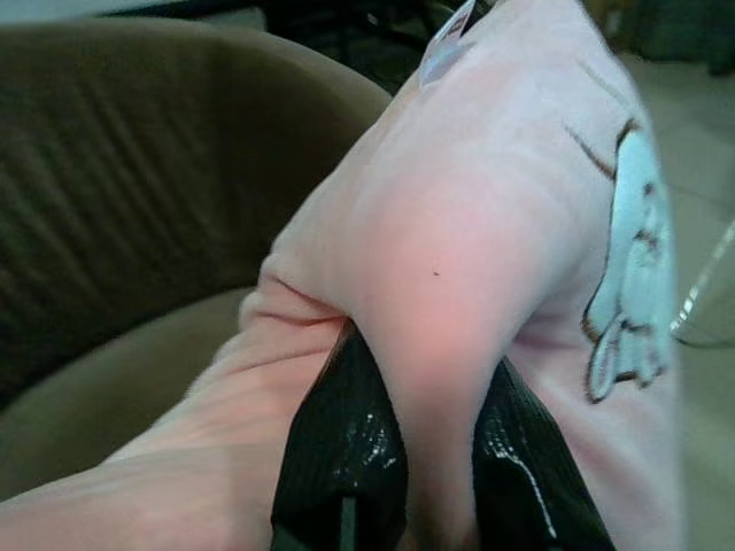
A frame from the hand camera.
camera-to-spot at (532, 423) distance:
6.3 centimeters
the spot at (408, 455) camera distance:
6.5 centimeters
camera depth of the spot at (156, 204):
60.3 centimeters
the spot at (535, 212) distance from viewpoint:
7.8 centimeters
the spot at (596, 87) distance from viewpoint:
12.0 centimeters
